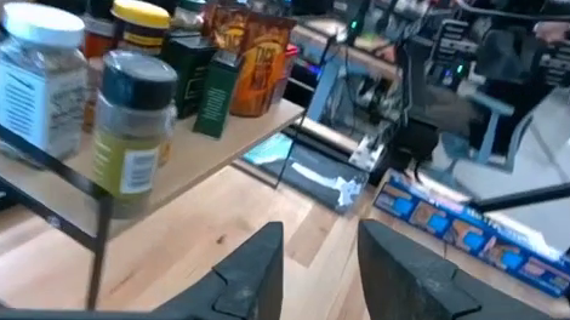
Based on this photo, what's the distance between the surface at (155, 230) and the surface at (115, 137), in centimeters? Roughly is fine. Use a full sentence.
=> Measured in 3D, the distance from the surface at (155, 230) to the surface at (115, 137) is 27 centimeters.
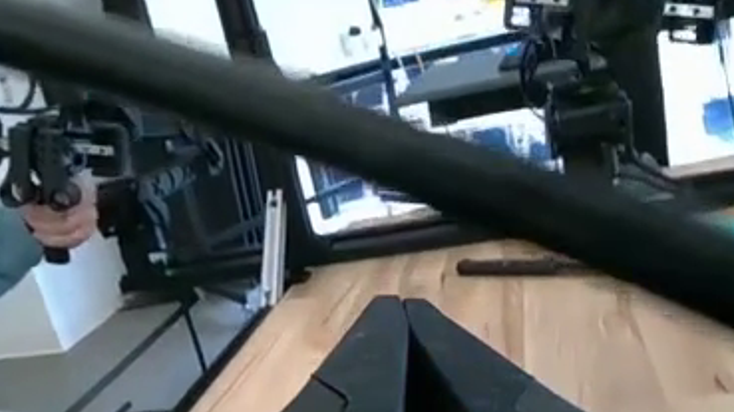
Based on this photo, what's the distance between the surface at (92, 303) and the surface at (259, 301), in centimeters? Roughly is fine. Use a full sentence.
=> Measured in 3D, the distance from the surface at (92, 303) to the surface at (259, 301) is 245 centimeters.
